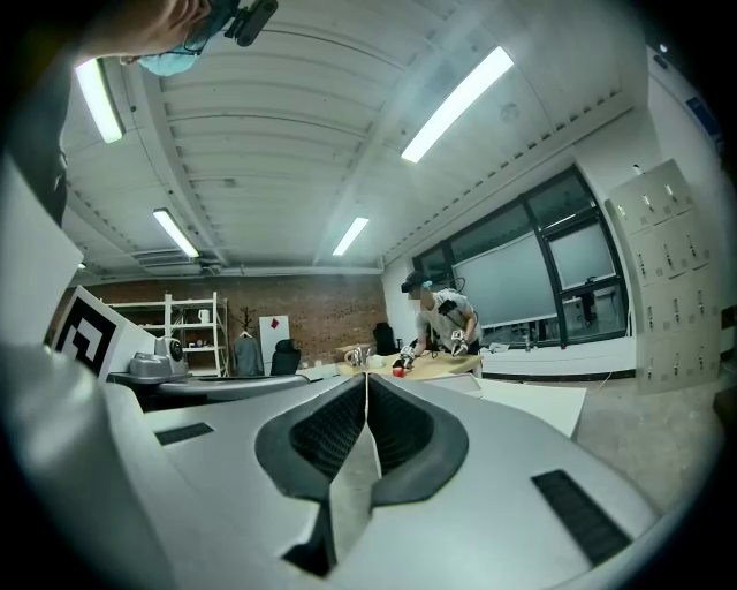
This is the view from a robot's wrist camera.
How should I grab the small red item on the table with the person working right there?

Wait until their hands are clear

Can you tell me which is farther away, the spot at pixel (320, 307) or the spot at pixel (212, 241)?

spot at pixel (320, 307)

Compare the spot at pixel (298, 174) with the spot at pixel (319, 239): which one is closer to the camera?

spot at pixel (298, 174)

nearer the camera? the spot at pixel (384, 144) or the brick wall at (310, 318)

spot at pixel (384, 144)

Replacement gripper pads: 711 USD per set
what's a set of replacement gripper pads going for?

A set costs 711 USD.

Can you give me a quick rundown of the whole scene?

It's a wide fisheye view from a gripper, with its grey body and dark jaws in the foreground. A person in a light top and dark headgear leans over a light wooden table, and part of another person shows at the top left. Behind are white shelves, windows and lockers under strip lights.

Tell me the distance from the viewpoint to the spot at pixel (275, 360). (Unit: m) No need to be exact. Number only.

1.9

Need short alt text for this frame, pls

Fisheye gripper view of a workshop

